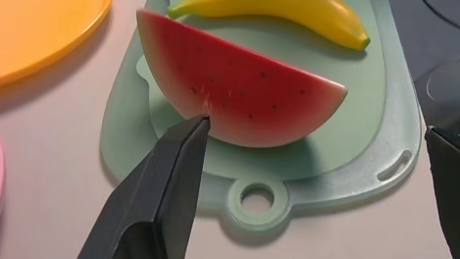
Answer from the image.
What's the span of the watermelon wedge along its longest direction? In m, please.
~0.106 metres.
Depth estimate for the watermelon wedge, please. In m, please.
~0.203 metres.
